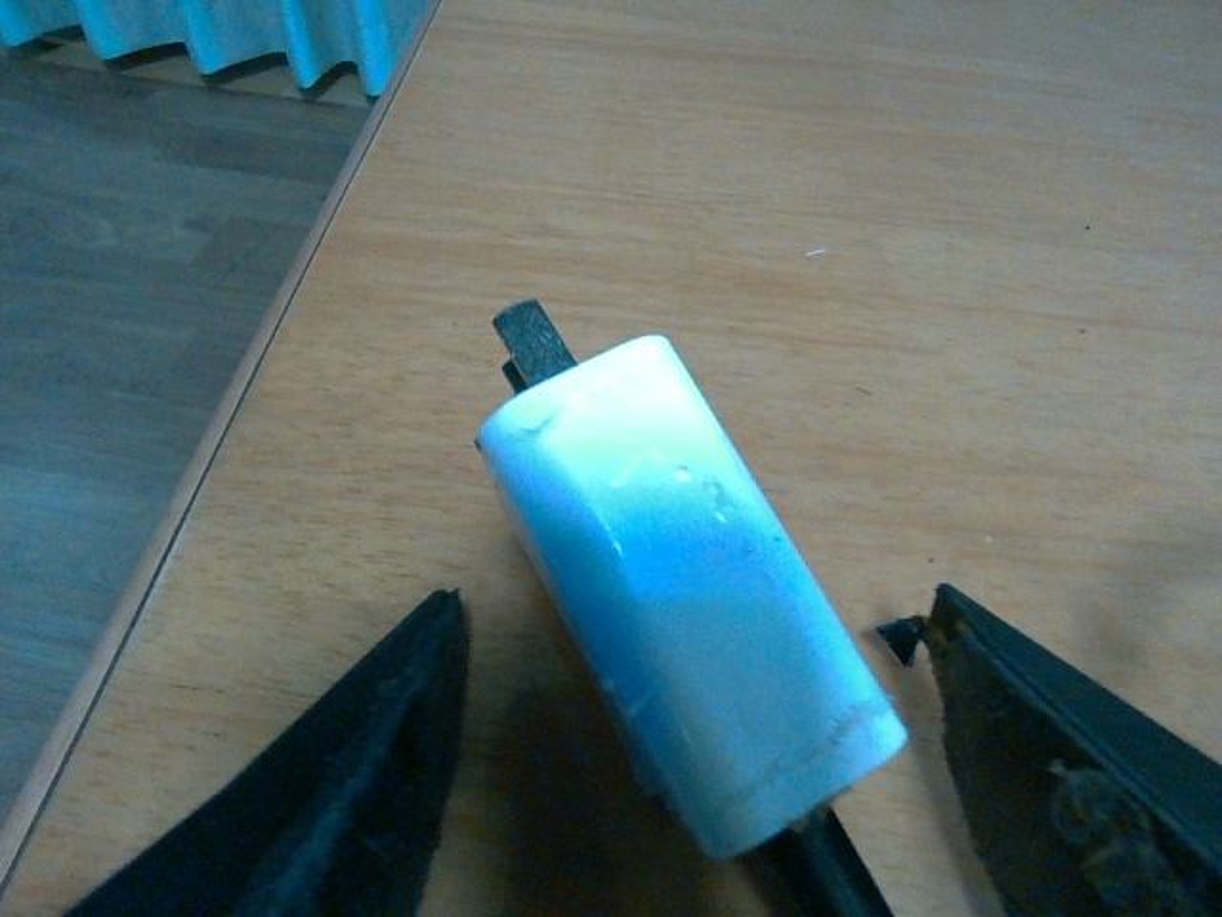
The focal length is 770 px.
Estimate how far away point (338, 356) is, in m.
0.14
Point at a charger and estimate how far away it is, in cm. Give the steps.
Position in the image: (671, 575)
Edges: (595, 676), (797, 552)
Size in the image = √((797 − 595)² + (676 − 552)²) = 237 px
Real size ≈ 2.7 cm
Depth = focal length × real size / size in the image = 770 × 2.7 / 237 = 8.8 cm
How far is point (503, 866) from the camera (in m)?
0.09
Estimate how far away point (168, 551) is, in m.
0.12
